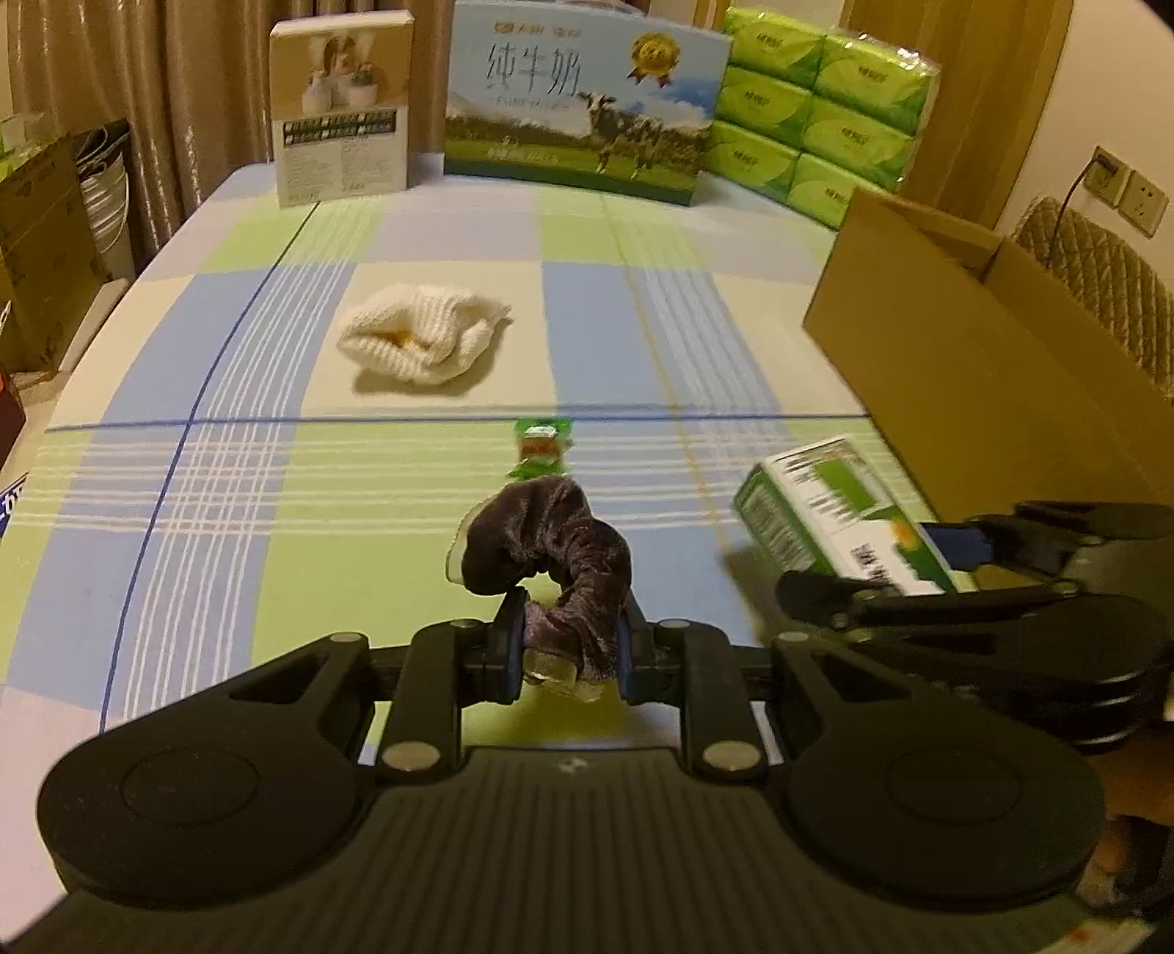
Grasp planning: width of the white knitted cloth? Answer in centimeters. 5.4 centimeters
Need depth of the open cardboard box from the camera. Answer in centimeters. 24.1 centimeters
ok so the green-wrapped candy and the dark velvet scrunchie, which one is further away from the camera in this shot the green-wrapped candy
